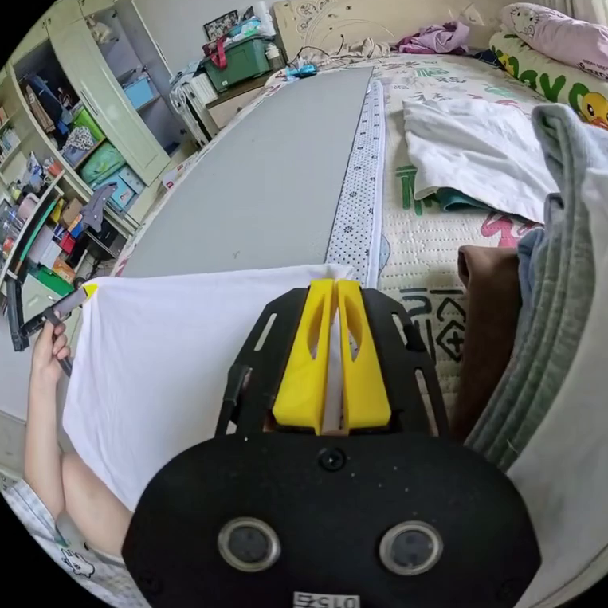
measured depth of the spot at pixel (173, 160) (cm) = 203.1
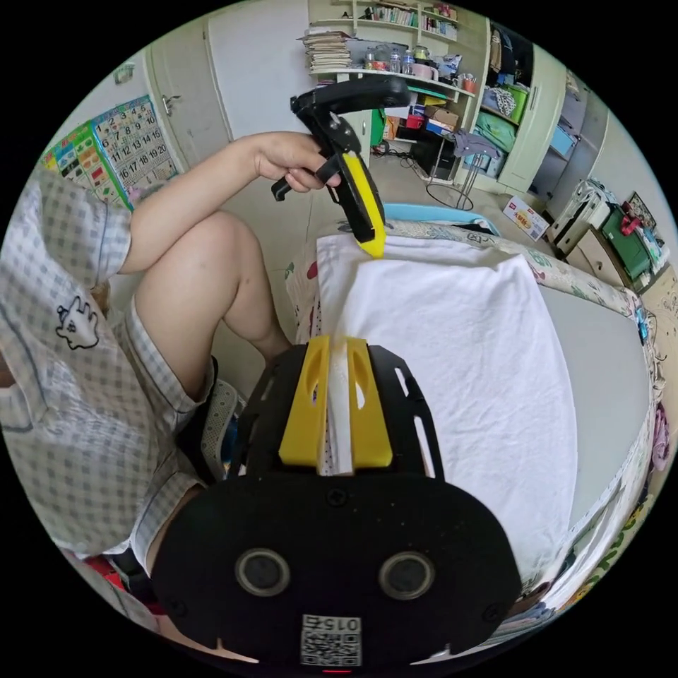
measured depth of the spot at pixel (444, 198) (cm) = 124.5
